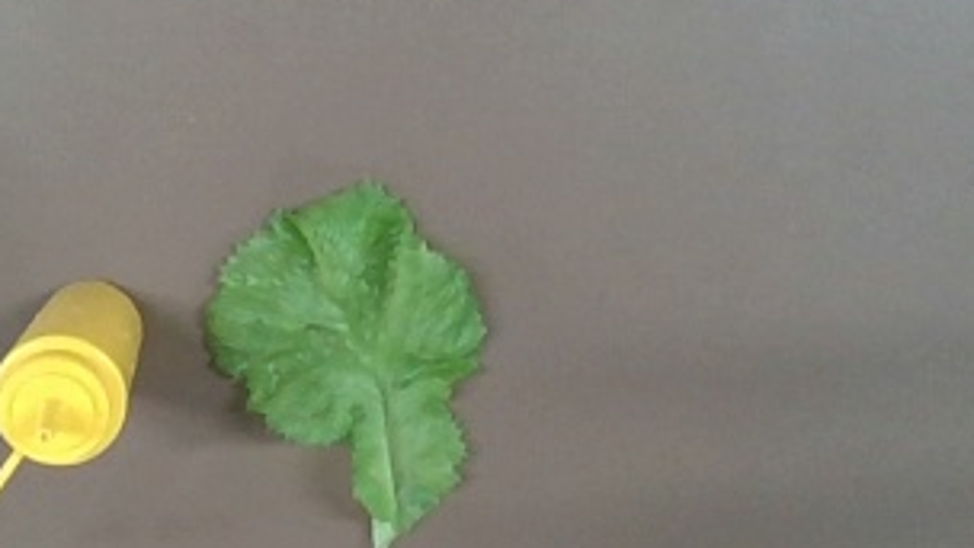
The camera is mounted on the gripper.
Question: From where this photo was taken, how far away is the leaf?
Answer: about 21.5 inches

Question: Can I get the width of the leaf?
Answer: about 5.4 inches

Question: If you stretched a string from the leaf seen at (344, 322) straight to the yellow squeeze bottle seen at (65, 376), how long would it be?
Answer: about 6.1 inches

